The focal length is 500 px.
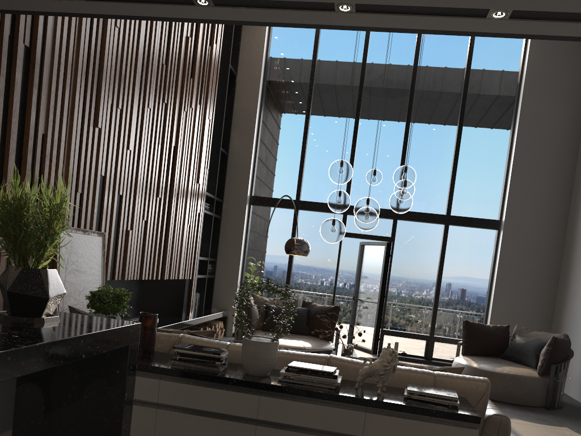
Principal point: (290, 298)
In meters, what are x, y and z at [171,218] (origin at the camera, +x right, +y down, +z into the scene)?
(-1.46, -0.98, 6.10)

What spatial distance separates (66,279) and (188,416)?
1980 millimetres

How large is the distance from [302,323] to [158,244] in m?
2.28

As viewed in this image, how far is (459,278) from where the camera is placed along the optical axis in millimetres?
8430

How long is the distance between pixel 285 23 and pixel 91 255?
8.78ft

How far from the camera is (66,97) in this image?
3.84m

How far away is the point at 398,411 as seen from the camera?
2.59 meters

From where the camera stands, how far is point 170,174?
19.4 ft

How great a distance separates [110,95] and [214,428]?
3295mm

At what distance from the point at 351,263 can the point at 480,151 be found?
1763 centimetres

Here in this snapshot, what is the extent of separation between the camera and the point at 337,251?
8719 millimetres

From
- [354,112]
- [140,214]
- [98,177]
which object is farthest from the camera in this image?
[354,112]

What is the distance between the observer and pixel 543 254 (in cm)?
797

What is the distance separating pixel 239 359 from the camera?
3130mm

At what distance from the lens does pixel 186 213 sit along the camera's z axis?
6.60 meters

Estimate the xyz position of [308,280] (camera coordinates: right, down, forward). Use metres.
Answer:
(0.33, -0.33, 8.82)

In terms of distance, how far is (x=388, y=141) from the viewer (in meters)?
8.50

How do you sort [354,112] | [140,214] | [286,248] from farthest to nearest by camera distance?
1. [354,112]
2. [286,248]
3. [140,214]

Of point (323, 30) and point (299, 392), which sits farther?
point (323, 30)

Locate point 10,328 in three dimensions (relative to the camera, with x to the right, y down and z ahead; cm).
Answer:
(-55, 6, 98)

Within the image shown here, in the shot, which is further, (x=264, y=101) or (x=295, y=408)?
(x=264, y=101)

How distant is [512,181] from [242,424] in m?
7.00

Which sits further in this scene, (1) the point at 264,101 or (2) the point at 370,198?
(1) the point at 264,101
